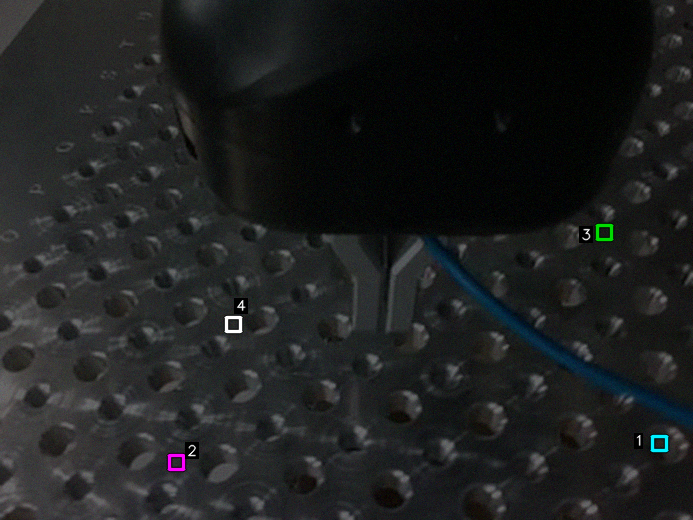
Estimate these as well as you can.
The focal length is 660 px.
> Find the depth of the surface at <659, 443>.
15.1 cm
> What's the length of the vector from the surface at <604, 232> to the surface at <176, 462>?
13.2 cm
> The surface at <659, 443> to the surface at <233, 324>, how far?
10.8 cm
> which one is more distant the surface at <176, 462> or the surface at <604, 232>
the surface at <604, 232>
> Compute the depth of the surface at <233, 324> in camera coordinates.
17.5 cm
